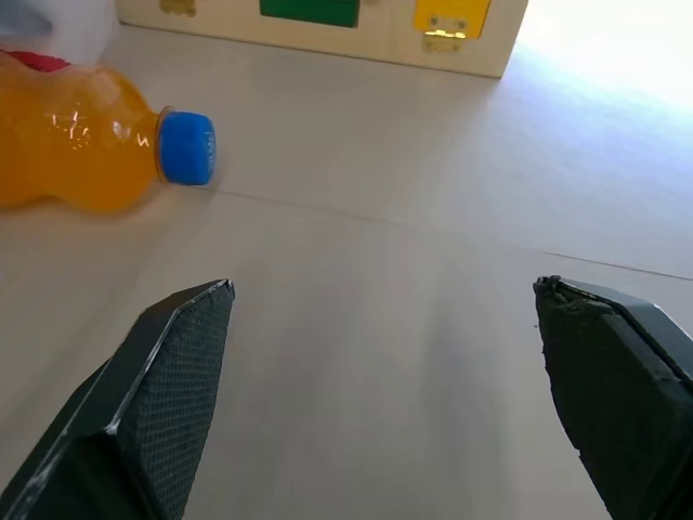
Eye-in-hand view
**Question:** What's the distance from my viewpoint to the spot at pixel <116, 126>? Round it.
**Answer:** 0.17 metres.

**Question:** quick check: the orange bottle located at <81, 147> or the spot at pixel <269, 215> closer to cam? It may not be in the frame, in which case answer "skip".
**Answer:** The orange bottle located at <81, 147>.

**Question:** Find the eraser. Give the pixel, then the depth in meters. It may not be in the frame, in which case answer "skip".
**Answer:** skip

